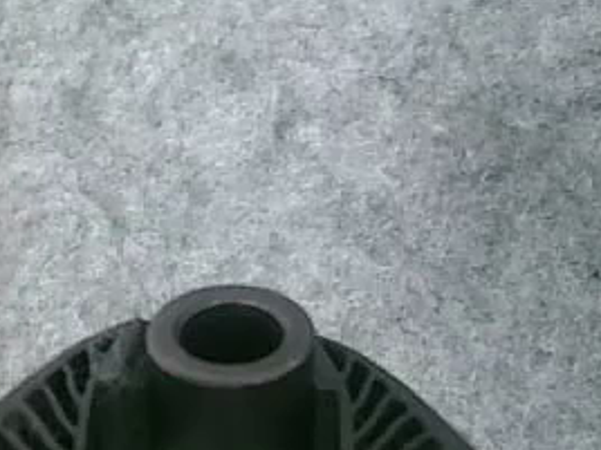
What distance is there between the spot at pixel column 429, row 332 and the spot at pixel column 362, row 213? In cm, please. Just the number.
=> 3.3
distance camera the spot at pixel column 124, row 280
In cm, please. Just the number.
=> 25.7
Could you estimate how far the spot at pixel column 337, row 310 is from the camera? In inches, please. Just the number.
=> 9.2
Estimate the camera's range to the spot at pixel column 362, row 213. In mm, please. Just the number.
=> 239
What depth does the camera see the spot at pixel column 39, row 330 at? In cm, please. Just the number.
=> 26.3
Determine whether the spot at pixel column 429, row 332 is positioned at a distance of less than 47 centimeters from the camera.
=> yep
